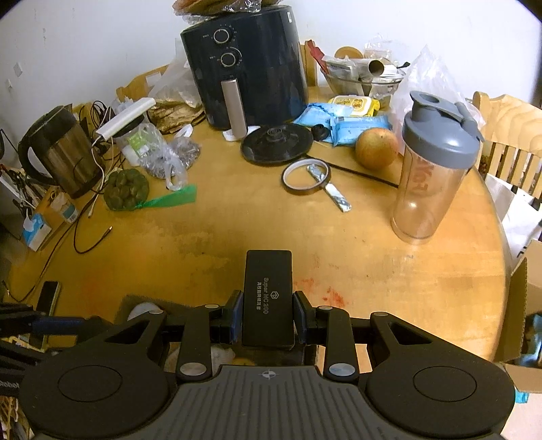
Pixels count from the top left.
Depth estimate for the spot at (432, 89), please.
36.3 cm.

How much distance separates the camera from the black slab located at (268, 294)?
12.4 cm.

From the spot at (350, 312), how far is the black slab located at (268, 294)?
20.3 cm.

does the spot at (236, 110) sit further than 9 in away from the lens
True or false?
True.

